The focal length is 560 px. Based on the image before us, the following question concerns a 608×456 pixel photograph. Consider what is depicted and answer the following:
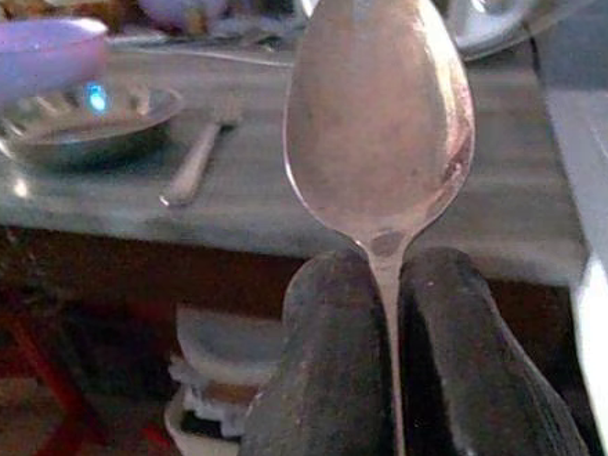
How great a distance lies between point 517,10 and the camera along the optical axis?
1.796 feet

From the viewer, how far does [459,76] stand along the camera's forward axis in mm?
117

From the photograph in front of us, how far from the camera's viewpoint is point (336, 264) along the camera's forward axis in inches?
3.54

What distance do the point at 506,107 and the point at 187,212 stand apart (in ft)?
0.91

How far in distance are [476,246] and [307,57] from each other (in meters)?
0.17

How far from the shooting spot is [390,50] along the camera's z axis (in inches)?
4.75

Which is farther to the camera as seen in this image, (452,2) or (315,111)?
(452,2)

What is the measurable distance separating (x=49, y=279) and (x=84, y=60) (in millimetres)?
193

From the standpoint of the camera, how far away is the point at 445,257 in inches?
3.52

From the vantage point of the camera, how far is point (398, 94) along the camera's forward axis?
0.12m

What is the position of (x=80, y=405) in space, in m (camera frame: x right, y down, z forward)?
(-0.368, 0.293, 0.937)

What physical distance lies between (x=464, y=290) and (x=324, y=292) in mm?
20

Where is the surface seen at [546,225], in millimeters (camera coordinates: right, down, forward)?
(124, -1, 276)

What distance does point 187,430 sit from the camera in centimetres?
78.3

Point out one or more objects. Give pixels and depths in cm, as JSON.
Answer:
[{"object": "silver spoon", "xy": [377, 114], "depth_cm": 11.9}]

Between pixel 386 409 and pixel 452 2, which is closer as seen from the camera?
pixel 386 409

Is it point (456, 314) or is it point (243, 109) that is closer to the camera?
point (456, 314)

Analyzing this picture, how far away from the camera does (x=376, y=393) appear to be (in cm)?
6.2
